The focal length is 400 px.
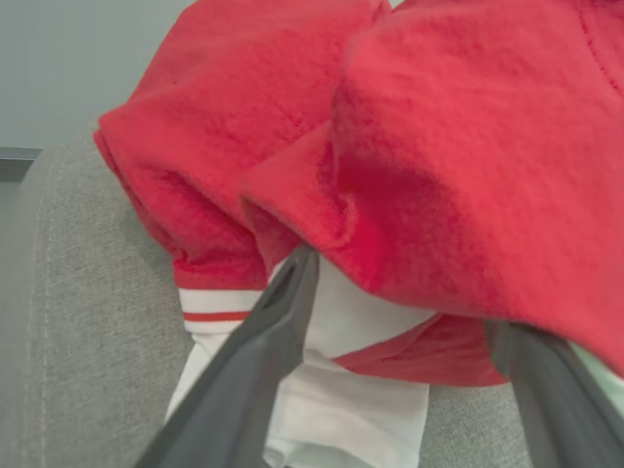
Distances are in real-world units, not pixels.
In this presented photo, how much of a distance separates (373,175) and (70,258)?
0.168 m

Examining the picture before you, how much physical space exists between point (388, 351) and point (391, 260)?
37mm

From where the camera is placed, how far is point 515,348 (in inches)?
2.93

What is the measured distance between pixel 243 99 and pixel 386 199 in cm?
8.4

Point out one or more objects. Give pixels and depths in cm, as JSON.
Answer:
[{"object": "clothing", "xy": [469, 139], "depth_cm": 7.8}]

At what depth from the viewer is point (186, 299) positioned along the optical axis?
16.0 centimetres

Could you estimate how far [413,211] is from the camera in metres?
0.084

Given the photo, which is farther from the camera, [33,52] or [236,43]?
[33,52]

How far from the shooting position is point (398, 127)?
0.081 meters

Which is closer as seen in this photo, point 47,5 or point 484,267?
point 484,267

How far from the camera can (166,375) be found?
16.1cm

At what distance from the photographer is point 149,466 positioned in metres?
0.059

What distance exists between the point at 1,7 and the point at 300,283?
1.705 feet

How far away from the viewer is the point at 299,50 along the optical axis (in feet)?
0.506

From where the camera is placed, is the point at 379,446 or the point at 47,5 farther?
the point at 47,5

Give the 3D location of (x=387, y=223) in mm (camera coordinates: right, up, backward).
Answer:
(18, 2, -90)

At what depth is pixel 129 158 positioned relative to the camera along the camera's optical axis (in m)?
0.145

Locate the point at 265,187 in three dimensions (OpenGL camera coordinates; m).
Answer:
(-0.012, 0.012, -0.107)
